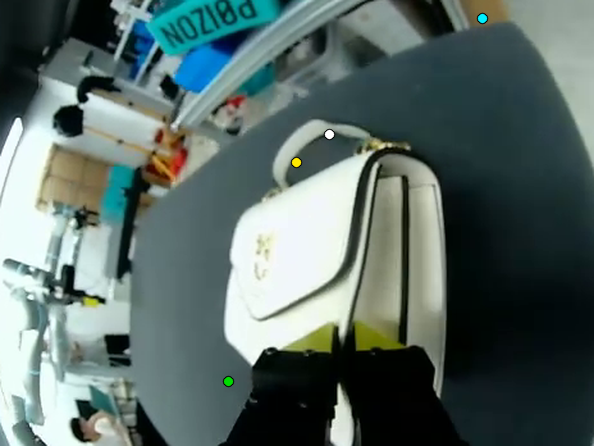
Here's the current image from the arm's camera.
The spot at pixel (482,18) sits 16.8 inches from the camera.
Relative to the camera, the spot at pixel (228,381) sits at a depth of 12.7 inches.
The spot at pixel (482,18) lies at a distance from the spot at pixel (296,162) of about 26.0 inches.
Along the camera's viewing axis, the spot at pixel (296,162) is 12.3 inches out.
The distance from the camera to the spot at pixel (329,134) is 11.1 inches.
